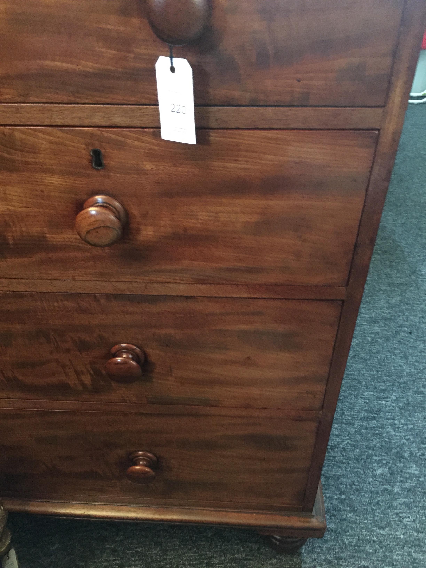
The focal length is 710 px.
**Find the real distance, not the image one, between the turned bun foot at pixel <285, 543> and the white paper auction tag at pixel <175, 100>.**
97.1 centimetres

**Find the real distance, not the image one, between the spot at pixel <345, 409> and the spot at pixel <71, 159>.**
117.1 centimetres

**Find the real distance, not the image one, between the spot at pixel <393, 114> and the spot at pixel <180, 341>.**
48.6 centimetres

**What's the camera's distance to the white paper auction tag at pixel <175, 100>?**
91.4 centimetres

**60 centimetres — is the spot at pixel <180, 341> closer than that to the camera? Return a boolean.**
false

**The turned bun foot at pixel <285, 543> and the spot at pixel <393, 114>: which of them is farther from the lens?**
the turned bun foot at pixel <285, 543>

